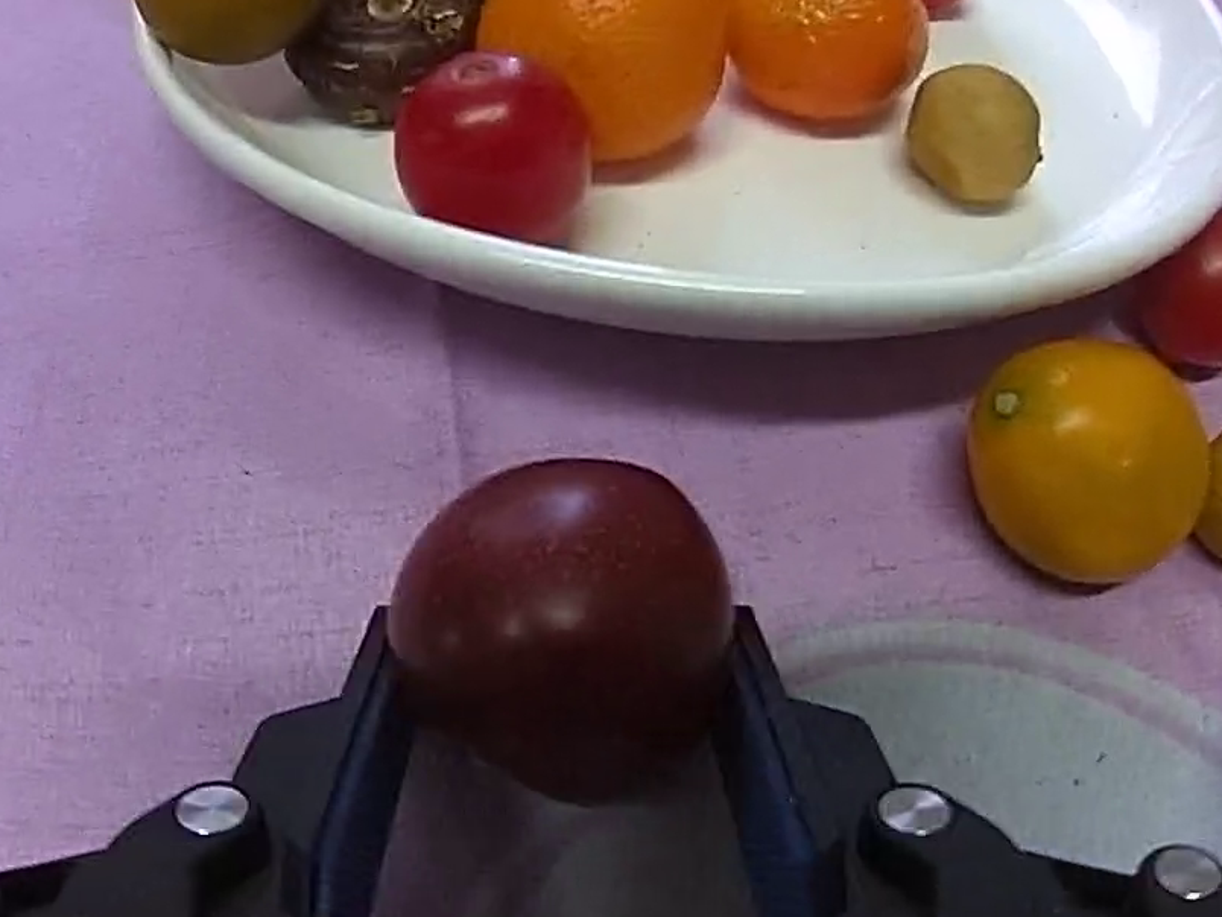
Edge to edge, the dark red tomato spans thirty-eight millimetres.
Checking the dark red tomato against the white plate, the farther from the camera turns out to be the white plate.
